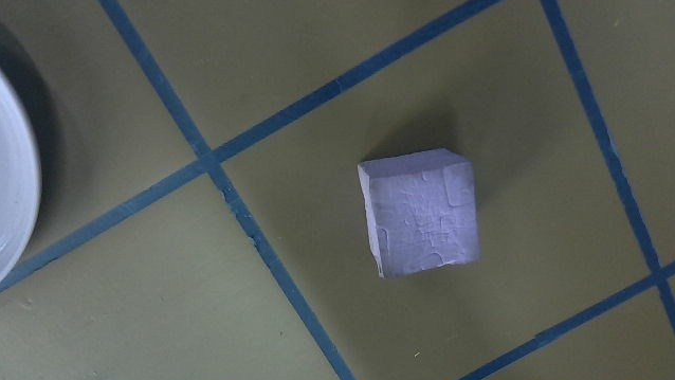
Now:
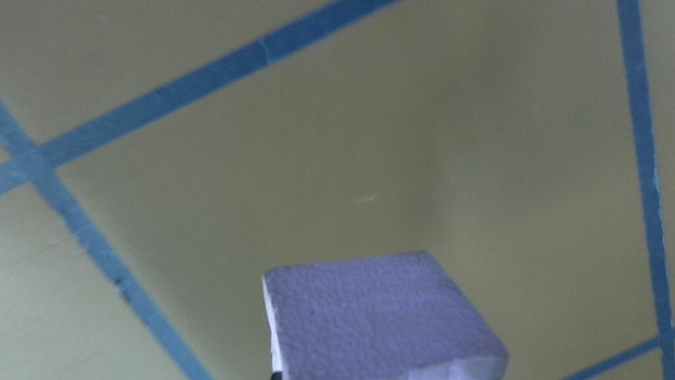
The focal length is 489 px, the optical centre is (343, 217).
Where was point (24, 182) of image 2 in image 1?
[203, 172]
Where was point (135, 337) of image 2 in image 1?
[263, 277]
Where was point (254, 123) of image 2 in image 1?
[334, 127]
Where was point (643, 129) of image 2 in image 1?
[595, 112]
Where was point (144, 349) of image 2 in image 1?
[269, 286]
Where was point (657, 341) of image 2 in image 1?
[651, 279]
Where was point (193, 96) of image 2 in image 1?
[298, 114]
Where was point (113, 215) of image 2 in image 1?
[252, 191]
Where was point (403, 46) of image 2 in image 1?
[420, 73]
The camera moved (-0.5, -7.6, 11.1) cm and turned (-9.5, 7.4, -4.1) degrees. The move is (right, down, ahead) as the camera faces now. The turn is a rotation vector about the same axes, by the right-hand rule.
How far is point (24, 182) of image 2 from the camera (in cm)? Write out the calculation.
In image 1: (203, 172)
Lens distortion: small
Corrected for the turn = (203, 172) rotated by (9.5, -7.4, 4.1) degrees = (133, 71)
Disparity in y = 71 − 182 = -111 px
Pixels from centre = 71 − 217 = -146 px
Depth = (focal length × move down − pixels from centre × move ahead) ÷ disparity = (489 × (-7.6) − (-146) × 11.1) ÷ (-111) = (-3716.4 − (-1620.6)) ÷ (-111) = -2095.8 ÷ (-111) = 18.9 cm
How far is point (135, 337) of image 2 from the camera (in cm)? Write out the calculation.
In image 1: (263, 277)
Lens distortion: small
Corrected for the turn = (263, 277) rotated by (9.5, -7.4, 4.1) degrees = (196, 188)
Disparity in y = 188 − 337 = -149 px
Pixels from centre = 188 − 217 = -29 px
Depth = (focal length × move down − pixels from centre × move ahead) ÷ disparity = (489 × (-7.6) − (-29) × 11.1) ÷ (-149) = (-3716.4 − (-321.9)) ÷ (-149) = -3394.5 ÷ (-149) = 22.8 cm
